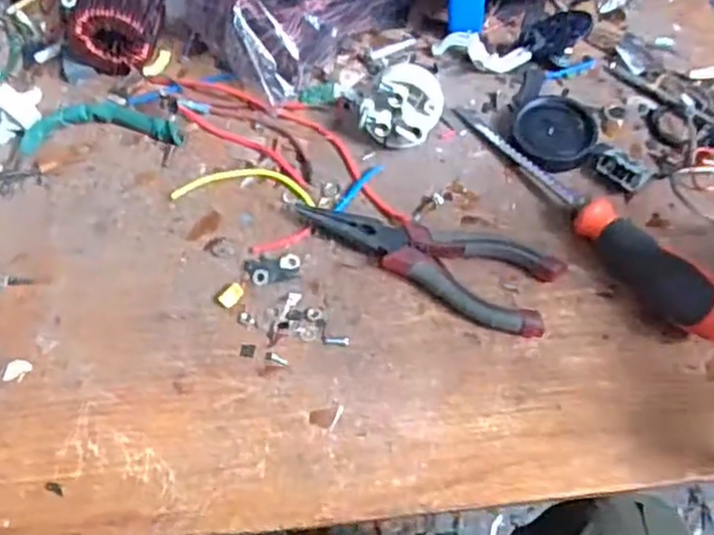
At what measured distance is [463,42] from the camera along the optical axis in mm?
487

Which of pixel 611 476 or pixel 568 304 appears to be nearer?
pixel 611 476

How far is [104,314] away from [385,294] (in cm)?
16.5

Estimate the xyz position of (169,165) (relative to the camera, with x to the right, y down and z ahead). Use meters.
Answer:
(-0.123, -0.067, 0.460)

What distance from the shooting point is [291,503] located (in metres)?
0.354

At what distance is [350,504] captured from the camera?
0.353 meters

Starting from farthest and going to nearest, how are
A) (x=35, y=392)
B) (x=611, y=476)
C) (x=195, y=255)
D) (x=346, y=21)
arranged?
1. (x=346, y=21)
2. (x=195, y=255)
3. (x=35, y=392)
4. (x=611, y=476)

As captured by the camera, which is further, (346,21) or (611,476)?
(346,21)

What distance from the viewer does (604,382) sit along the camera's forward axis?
376mm

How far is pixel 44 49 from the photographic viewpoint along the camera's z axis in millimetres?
512

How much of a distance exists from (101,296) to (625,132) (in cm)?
34.7

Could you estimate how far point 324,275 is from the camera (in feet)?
1.363

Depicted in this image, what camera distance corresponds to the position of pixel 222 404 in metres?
0.379

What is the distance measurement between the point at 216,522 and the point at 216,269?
145mm

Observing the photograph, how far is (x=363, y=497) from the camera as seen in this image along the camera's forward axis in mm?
354

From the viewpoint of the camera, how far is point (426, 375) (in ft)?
1.256

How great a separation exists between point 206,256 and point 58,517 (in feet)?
0.531

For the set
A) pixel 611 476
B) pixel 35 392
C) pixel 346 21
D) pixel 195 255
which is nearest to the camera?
pixel 611 476

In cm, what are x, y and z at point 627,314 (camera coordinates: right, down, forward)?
(15.2, 2.6, 39.6)

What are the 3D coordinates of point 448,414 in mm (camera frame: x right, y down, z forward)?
(48, 78, 372)

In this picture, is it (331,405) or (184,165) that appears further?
(184,165)

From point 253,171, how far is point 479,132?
0.496 feet
